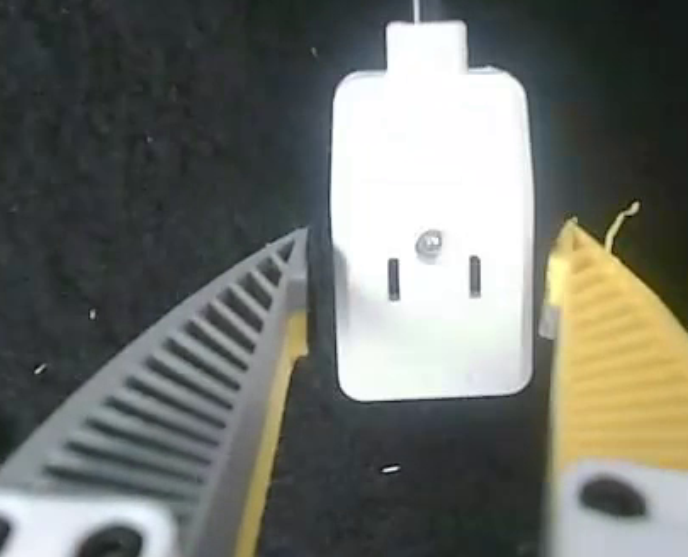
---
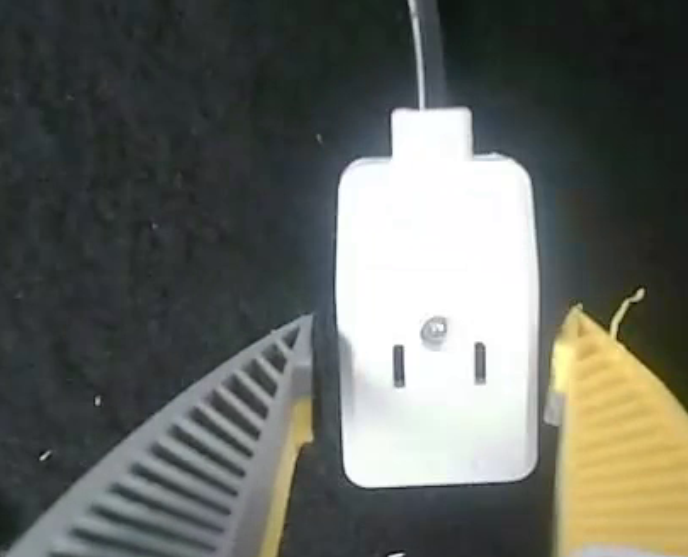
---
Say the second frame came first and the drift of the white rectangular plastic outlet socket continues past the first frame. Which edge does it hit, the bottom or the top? The top.
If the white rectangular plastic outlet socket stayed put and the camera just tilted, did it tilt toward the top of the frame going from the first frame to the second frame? Yes.
